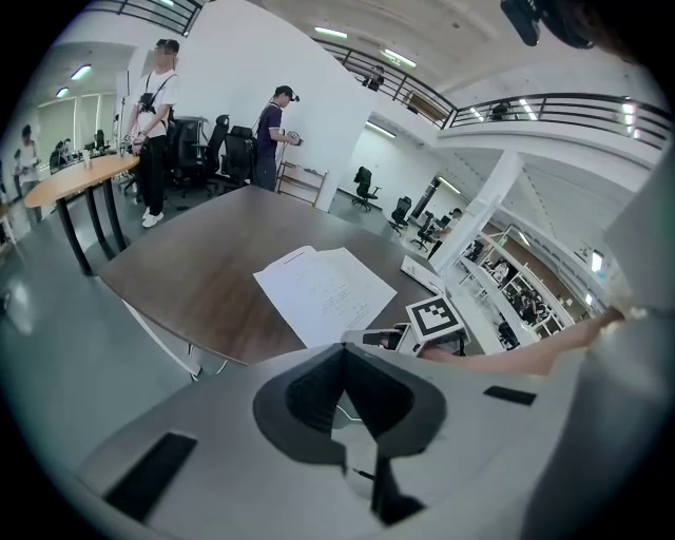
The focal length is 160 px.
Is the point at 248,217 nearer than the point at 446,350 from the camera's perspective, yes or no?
No

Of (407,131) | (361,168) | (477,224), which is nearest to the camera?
(477,224)

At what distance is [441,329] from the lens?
0.585ft

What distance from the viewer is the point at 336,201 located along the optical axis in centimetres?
420.8

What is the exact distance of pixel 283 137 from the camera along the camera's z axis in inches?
53.73

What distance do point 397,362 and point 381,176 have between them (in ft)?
17.392

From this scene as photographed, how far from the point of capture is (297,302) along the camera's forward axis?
1.106 ft

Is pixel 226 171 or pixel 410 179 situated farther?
pixel 410 179

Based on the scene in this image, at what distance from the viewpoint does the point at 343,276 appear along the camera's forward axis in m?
0.461

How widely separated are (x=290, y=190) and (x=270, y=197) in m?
1.983

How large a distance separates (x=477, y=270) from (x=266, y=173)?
2.953 metres

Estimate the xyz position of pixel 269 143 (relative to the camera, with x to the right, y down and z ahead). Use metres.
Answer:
(-0.765, -1.330, 1.389)

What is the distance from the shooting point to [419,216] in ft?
16.796

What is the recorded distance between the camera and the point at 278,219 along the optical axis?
1.955 feet

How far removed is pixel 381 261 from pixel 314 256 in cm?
35.8

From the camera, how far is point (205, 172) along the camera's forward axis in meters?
1.743

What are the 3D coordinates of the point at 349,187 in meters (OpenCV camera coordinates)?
(0.295, -2.462, 4.630)

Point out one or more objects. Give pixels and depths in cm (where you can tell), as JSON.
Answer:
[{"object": "table", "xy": [93, 175]}, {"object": "book", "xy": [322, 290], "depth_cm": 37.3}]
